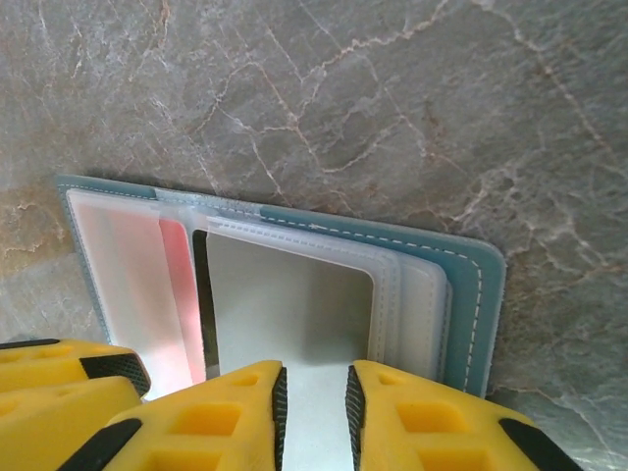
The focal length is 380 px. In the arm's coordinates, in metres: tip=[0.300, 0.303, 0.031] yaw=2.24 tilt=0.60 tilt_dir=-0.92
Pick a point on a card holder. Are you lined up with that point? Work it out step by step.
Card holder: pixel (471, 294)
Spot straight below the gripper: (329, 365)
Offset right in the picture ≈ 0.029 m
Offset up in the picture ≈ 0.028 m
Picture right, in the arm's axes = (cos(yaw), sin(yaw)) = (cos(2.24), sin(2.24)) = (-0.620, 0.784)
Picture up, in the arm's axes = (-sin(yaw), cos(yaw)) = (-0.784, -0.620)
Move = offset right * picture right + offset up * picture up = 0.029 * (-0.620, 0.784) + 0.028 * (-0.784, -0.620) = (-0.040, 0.005) m
New position = tip + move = (0.300, 0.303) + (-0.040, 0.005) = (0.260, 0.308) m
Length of the move = sqrt((-0.040)^2 + 0.005^2) = 0.040 m
Lined up (within 0.02 m)? 0.040 >= 0.02, so no
